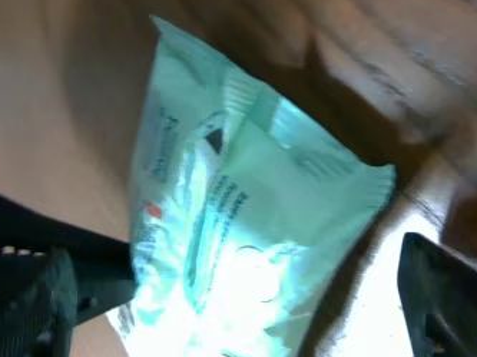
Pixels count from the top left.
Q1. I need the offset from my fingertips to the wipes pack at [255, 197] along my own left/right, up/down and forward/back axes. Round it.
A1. About 1 cm to the right, 0 cm up and 2 cm forward.

